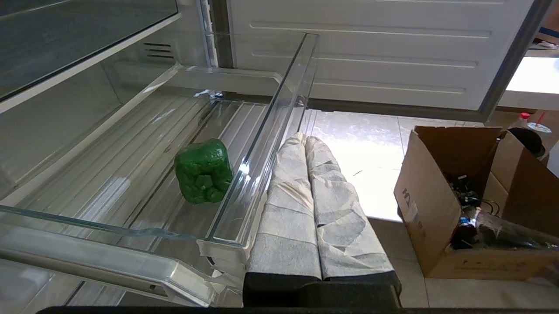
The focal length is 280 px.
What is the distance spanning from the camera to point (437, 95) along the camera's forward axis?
54.1 centimetres

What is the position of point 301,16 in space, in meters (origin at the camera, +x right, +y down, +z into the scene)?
(0.035, -0.246, 0.489)

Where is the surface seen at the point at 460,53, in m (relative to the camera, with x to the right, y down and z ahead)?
(0.308, -0.183, 0.489)

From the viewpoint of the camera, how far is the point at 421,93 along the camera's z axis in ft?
1.782

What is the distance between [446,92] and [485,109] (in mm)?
82

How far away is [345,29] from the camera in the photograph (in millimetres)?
492

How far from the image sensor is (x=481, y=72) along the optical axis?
502 mm

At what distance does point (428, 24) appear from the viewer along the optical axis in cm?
46.9

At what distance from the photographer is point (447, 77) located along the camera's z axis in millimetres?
518

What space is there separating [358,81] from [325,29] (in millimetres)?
116

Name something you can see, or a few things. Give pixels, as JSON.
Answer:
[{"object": "green pepper", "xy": [203, 171]}]

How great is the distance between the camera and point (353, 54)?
0.515m

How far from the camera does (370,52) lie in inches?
20.09

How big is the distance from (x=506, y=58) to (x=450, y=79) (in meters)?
0.085
